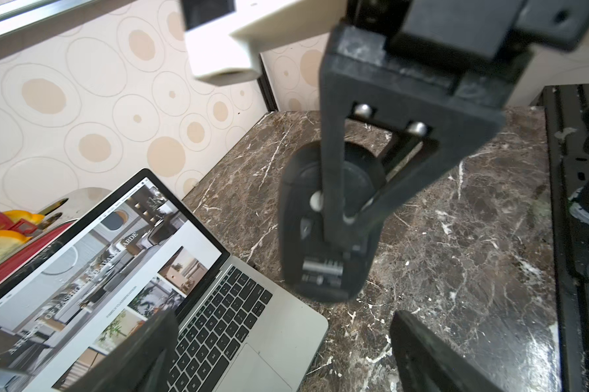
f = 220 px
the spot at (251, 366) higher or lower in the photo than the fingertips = lower
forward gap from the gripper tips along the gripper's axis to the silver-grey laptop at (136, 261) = 18.5 centimeters
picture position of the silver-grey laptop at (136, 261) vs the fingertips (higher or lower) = higher
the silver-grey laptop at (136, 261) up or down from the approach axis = down
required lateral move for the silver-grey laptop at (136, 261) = left
